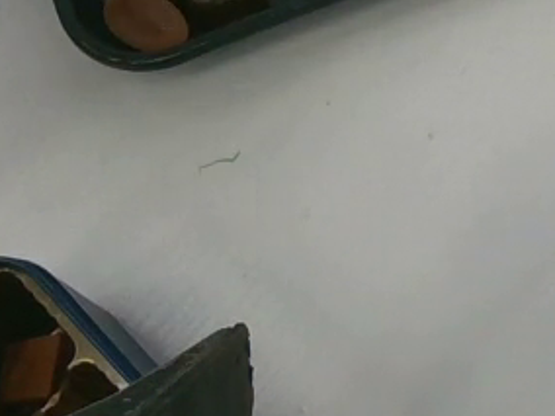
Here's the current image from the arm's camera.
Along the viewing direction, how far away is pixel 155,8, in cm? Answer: roughly 36.2 cm
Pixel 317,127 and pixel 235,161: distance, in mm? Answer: roughly 35 mm
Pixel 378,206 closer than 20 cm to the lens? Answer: no
